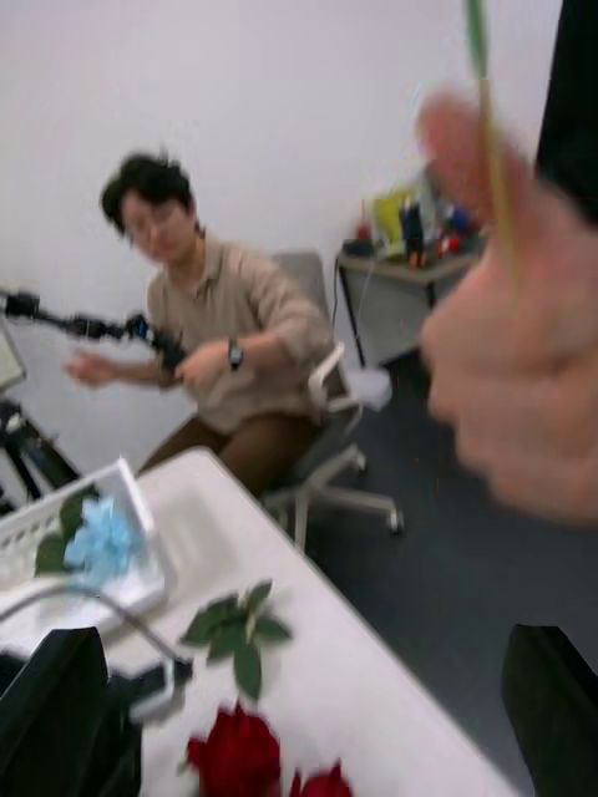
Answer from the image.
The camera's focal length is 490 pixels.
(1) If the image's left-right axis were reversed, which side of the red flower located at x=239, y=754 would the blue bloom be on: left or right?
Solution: right
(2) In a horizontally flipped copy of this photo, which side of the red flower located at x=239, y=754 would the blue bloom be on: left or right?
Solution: right
